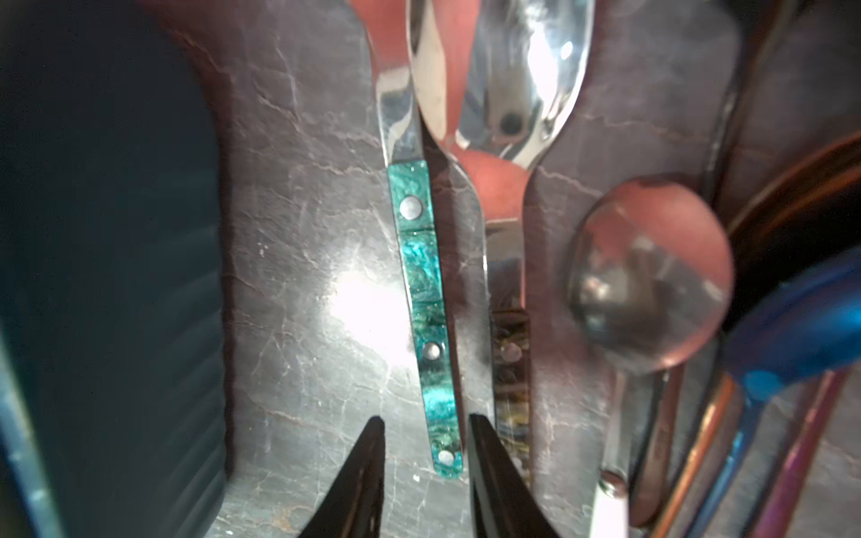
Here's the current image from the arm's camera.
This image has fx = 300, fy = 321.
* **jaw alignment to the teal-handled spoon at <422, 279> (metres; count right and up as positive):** [-0.002, 0.041]
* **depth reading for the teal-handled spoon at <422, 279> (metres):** 0.096
